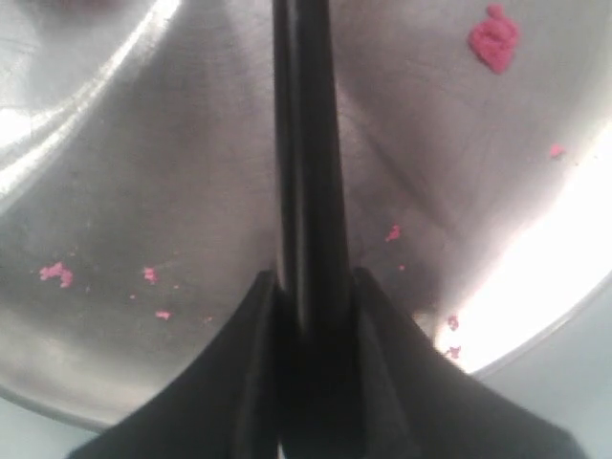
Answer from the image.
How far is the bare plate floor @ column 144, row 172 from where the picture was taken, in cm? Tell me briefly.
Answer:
Somewhere near 13.3cm.
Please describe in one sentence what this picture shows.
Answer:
A long, dark object extends from the gripper at the bottom over a shiny, round metal dish scattered with small pink pieces.
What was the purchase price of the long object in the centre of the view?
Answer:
The photo cannot show that.
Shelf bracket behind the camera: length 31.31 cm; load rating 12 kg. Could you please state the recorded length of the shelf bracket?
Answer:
The recorded length of the shelf bracket is 31.31 cm.
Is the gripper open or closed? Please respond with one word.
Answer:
Closed
